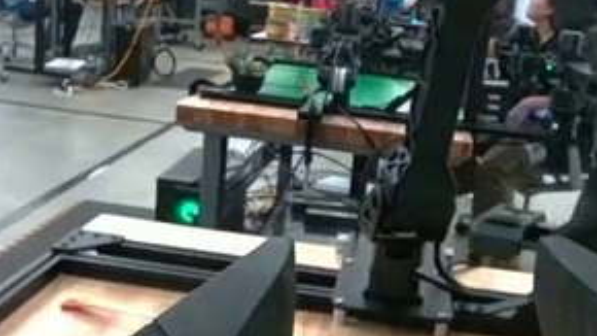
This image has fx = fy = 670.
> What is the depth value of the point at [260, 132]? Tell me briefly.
I'd say 1.75 m.
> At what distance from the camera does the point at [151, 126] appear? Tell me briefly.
Maybe 4.79 m.
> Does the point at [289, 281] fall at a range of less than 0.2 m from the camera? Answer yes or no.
yes
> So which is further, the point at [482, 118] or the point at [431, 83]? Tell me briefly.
The point at [482, 118] is deeper.
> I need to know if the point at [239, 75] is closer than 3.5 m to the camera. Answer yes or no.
yes
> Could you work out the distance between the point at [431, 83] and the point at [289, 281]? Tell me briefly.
0.54 m
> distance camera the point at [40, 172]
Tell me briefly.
Approximately 3.70 m.
